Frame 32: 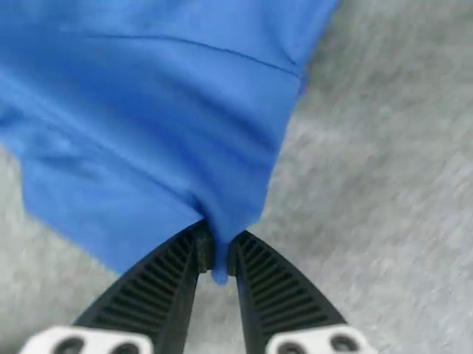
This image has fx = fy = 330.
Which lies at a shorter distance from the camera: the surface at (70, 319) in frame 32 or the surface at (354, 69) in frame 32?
the surface at (354, 69) in frame 32

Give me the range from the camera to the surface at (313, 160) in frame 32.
approximately 217 mm

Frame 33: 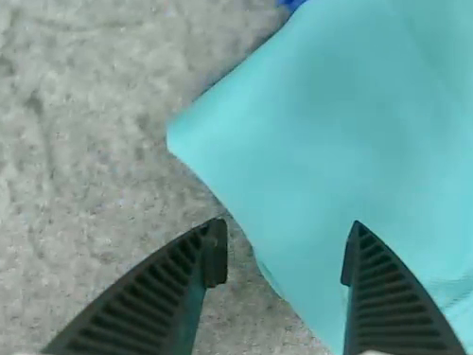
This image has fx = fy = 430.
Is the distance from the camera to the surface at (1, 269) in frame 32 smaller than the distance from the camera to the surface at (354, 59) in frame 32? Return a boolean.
false

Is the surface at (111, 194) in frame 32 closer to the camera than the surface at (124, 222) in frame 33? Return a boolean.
true

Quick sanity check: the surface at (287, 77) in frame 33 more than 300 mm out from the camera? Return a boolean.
false

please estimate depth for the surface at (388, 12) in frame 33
approximately 171 mm

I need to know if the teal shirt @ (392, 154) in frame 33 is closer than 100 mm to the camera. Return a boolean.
false

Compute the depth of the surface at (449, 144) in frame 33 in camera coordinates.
approximately 184 mm

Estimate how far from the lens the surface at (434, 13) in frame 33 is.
approximately 171 mm

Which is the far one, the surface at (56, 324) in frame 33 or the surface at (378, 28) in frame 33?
the surface at (56, 324) in frame 33

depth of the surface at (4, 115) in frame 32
approximately 184 mm

